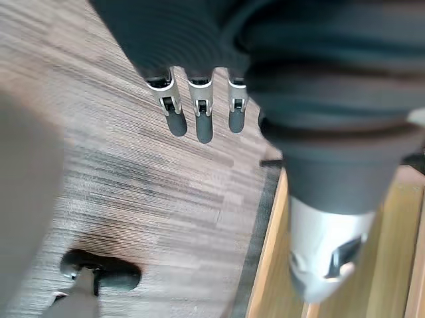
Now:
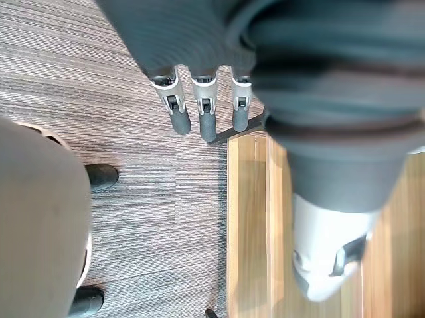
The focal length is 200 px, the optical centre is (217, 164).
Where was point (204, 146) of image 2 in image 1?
[256, 166]
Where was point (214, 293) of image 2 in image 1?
[230, 306]
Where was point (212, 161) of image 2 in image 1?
[259, 181]
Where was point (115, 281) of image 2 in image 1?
[154, 265]
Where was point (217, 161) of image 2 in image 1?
[263, 182]
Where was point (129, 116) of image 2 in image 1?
hidden
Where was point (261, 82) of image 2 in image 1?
on the gripper
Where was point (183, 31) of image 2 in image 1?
on the gripper
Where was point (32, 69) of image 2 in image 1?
hidden
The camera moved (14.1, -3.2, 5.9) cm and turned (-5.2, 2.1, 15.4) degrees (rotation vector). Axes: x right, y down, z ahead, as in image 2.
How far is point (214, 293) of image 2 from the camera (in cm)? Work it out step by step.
Same point in image 1: (230, 306)
Lens distortion: small
Corrected for the turn = (230, 306) rotated by (5.2, -2.1, -15.4) degrees = (255, 273)
Parallax in x = 255 - 214 = 41 px
Pixels from centre = 255 - 217 = 38 px
Depth = (focal length * move right - pixels from centre * move ahead) / parallax = (200 * 14.1 - 38 * 5.9) / 41 = (2820 - 224.2) / 41 = 2595.8 / 41 = 63.3 cm
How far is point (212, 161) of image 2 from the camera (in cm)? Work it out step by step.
Same point in image 1: (259, 181)
Lens distortion: small
Corrected for the turn = (259, 181) rotated by (5.2, -2.1, -15.4) degrees = (252, 152)
Parallax in x = 252 - 212 = 40 px
Pixels from centre = 252 - 217 = 35 px
Depth = (focal length * move right - pixels from centre * move ahead) / parallax = (200 * 14.1 - 35 * 5.9) / 40 = (2820 - 206.5) / 40 = 2613.5 / 40 = 65.3 cm
